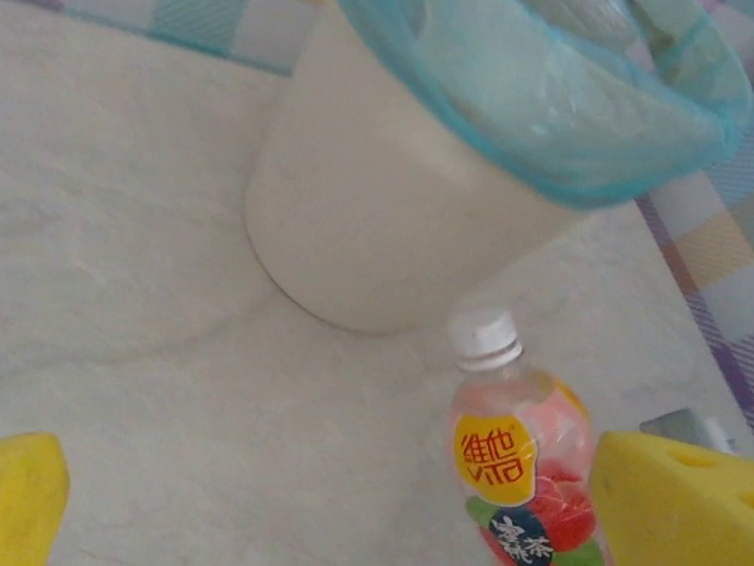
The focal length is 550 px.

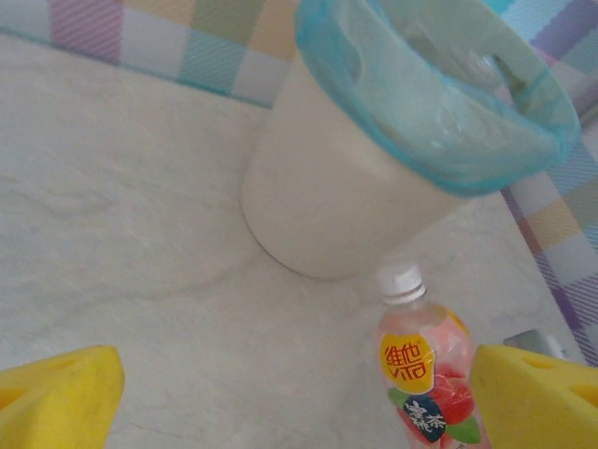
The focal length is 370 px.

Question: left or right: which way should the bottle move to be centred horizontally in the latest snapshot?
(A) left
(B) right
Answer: (A) left

